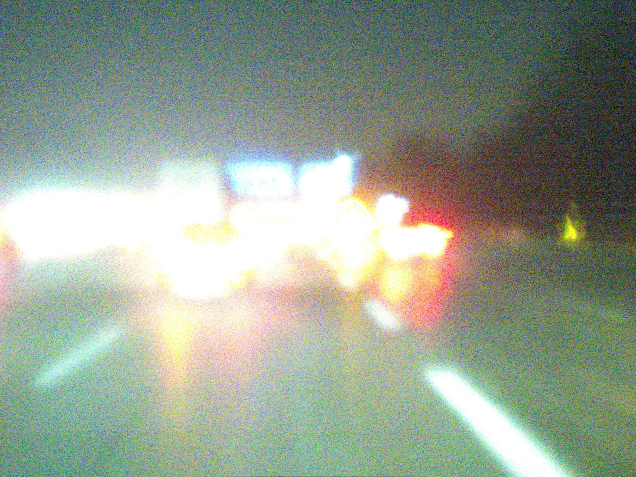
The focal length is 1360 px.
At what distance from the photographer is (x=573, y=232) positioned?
60641 mm

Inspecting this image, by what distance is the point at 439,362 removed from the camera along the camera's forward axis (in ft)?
48.1

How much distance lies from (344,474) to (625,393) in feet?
15.1

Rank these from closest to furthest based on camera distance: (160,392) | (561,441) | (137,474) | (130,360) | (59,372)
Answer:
(137,474) → (561,441) → (160,392) → (59,372) → (130,360)

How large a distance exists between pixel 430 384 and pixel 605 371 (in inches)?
86.5

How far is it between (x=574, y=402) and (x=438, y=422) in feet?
5.44

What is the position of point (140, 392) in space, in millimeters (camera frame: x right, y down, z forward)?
(-1573, 1357, 12068)

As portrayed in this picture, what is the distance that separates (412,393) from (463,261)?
30.1 meters

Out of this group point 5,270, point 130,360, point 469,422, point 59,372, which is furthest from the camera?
point 5,270

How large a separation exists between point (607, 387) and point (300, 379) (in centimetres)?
283

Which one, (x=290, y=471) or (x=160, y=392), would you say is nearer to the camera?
(x=290, y=471)

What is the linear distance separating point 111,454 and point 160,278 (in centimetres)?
1307

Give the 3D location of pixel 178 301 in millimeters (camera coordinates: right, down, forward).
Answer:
(-2245, 1010, 21946)

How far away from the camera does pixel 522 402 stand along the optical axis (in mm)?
11243

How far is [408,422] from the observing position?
10.4 metres

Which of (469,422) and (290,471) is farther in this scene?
(469,422)

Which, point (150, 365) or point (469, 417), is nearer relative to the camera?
point (469, 417)

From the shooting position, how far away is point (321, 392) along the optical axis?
12.2 metres

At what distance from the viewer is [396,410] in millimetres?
10696

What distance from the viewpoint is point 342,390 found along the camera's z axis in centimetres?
1217

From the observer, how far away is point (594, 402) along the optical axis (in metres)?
11.8

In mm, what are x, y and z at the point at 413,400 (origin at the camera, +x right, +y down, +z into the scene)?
(804, 1356, 11458)

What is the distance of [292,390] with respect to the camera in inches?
477
